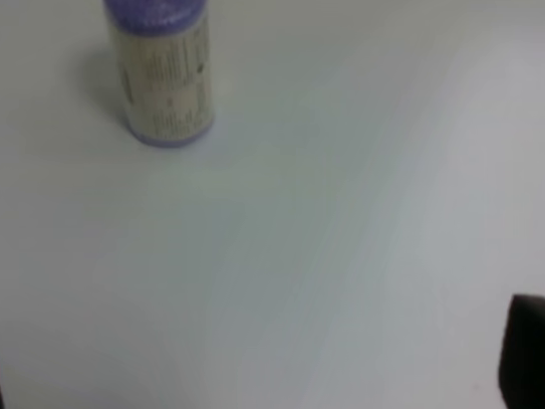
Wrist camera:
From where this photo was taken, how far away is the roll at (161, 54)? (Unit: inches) around 15 inches
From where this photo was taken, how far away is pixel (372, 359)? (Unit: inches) around 15 inches
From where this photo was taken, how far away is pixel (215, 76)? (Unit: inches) around 20 inches
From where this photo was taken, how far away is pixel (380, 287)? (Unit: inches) around 16 inches
